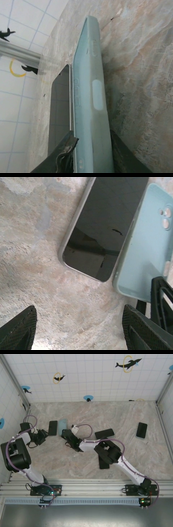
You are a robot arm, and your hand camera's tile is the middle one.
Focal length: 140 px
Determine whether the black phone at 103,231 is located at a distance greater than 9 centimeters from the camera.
Yep
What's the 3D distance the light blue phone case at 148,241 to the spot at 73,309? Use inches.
About 5.8 inches.
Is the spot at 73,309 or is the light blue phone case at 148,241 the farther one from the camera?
The light blue phone case at 148,241 sits farther back.
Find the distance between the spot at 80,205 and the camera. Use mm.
124 millimeters or so.
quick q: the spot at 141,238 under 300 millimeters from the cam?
Yep
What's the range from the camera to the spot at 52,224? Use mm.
Somewhere near 116 millimeters.
